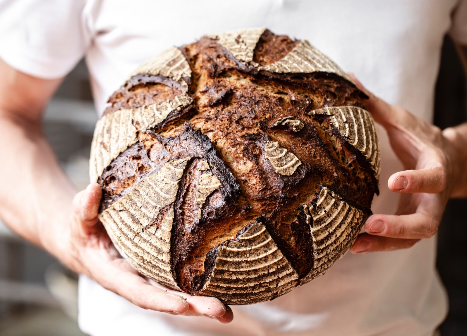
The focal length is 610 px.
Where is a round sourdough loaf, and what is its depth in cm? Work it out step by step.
Location: (235, 166)
Endpoints: (102, 201), (375, 131)
Size in the image = sqrt((375 - 102)^2 + (201 - 131)^2) = 282 px
Actual size ≈ 24.0 cm
Distance = focal length * actual size / size in the image = 610 * 24.0 / 282 = 51.9 cm
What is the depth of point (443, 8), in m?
0.643
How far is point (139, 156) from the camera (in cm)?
52.1
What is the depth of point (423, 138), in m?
0.594
